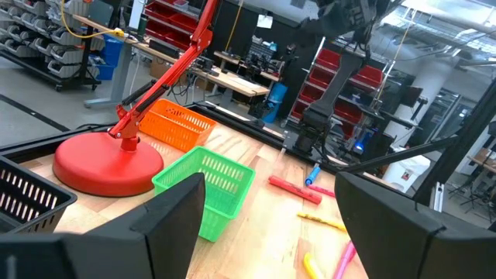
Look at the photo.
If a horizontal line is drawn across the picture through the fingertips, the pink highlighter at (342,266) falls below it.
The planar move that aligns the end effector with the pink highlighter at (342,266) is 12.9 centimeters to the right and 25.2 centimeters down.
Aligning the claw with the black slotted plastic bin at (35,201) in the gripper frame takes 22.6 centimeters to the left and 8.5 centimeters down.
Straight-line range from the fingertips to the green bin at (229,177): 33.7 centimeters.
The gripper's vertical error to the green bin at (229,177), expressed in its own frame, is 15.4 centimeters down.
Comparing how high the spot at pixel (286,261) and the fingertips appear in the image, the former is lower.
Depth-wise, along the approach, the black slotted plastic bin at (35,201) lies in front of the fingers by 11.6 centimeters.
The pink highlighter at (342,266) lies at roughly 37.8 centimeters from the camera.
